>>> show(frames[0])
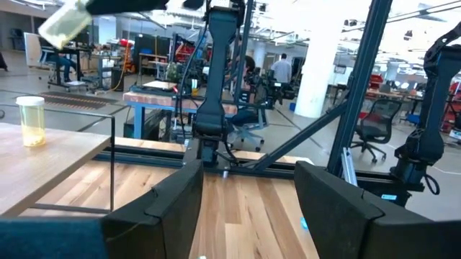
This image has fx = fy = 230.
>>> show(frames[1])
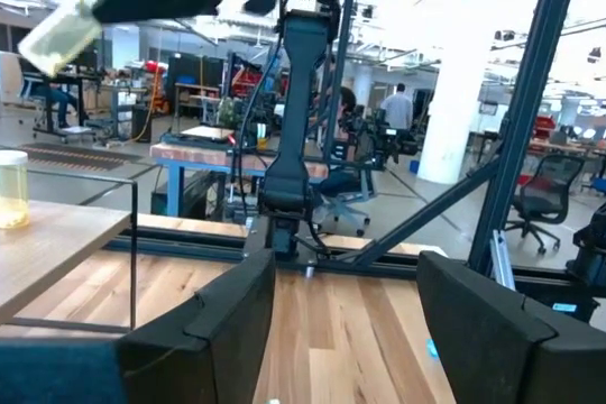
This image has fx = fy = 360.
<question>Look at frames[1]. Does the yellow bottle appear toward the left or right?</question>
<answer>left</answer>
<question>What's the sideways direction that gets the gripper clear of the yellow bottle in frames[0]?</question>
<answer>right</answer>
